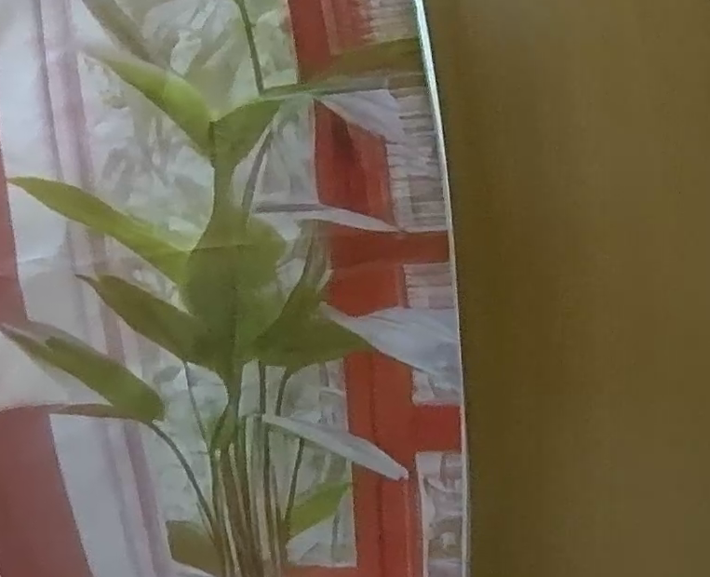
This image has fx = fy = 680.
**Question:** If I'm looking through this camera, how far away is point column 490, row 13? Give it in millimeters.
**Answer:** The camera depth at point column 490, row 13 is 629 millimetres.

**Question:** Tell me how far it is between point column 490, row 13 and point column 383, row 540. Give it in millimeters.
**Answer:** Measured point to point, point column 490, row 13 and point column 383, row 540 are 519 millimetres apart.

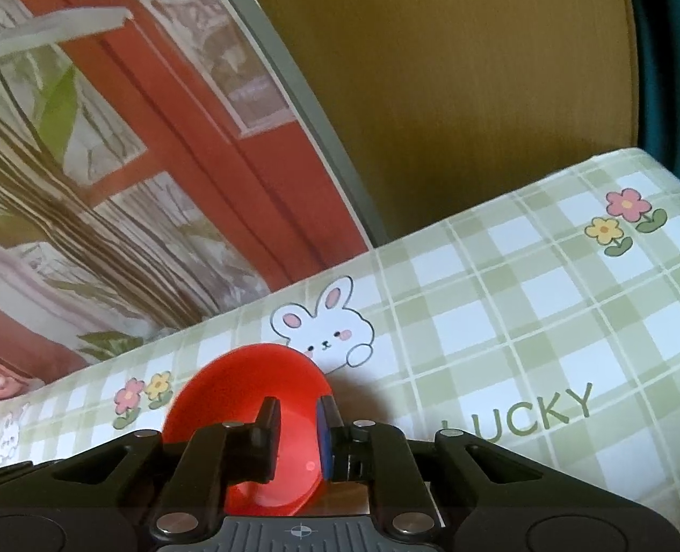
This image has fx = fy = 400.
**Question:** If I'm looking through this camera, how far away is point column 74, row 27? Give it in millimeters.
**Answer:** The camera depth at point column 74, row 27 is 182 millimetres.

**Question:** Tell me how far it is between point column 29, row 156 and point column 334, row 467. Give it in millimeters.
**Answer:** Measured point to point, point column 29, row 156 and point column 334, row 467 are 310 millimetres apart.

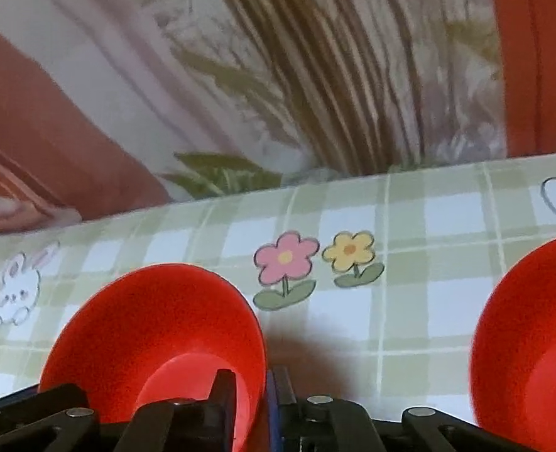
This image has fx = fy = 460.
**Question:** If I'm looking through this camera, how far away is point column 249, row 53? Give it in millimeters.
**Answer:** The camera depth at point column 249, row 53 is 277 millimetres.

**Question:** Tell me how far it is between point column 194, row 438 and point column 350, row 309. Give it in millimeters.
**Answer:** Measured point to point, point column 194, row 438 and point column 350, row 309 are 170 millimetres apart.

